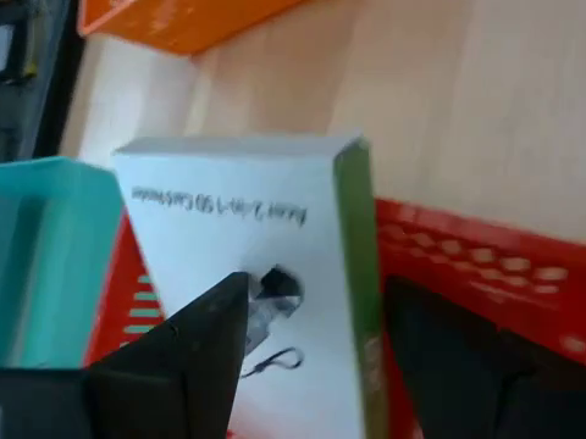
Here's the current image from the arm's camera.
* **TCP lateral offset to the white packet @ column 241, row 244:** 18 millimeters to the left
